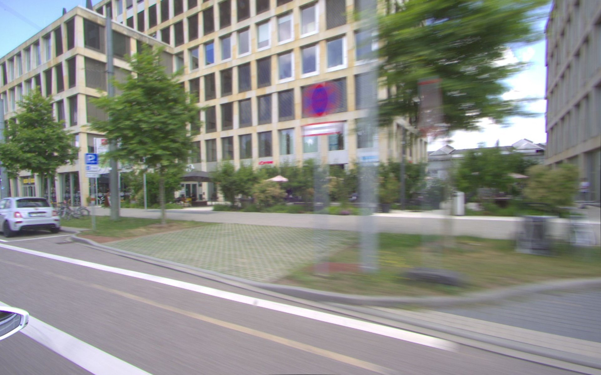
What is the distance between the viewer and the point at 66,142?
21125mm

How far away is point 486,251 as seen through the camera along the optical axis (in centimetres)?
742

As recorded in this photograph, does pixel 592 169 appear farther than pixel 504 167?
Yes

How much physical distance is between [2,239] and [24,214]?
113 centimetres

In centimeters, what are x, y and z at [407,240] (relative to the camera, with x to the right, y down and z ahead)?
(298, 126, 856)

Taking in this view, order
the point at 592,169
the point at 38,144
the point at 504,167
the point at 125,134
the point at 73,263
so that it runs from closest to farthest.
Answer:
the point at 73,263, the point at 125,134, the point at 504,167, the point at 38,144, the point at 592,169

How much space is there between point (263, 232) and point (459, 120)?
7.08m

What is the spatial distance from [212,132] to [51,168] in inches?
703

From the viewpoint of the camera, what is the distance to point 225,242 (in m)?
9.24

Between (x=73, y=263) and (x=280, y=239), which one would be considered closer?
(x=73, y=263)

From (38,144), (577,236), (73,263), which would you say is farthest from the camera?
(38,144)

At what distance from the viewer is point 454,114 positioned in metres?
6.77

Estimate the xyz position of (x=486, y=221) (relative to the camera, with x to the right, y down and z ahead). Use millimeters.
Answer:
(7475, 1108, 12390)

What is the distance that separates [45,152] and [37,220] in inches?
464

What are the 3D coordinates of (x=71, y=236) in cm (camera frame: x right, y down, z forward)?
(-865, 158, 1161)

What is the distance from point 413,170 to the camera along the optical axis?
20.6 meters

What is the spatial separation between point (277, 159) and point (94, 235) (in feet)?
70.9

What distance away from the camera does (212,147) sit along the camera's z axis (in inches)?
1467

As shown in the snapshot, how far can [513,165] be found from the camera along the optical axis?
46.8 feet

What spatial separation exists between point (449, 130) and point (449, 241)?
2718 millimetres

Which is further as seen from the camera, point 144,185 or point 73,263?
point 144,185

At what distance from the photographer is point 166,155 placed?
1261 cm

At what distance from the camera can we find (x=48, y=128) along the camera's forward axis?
67.0 feet
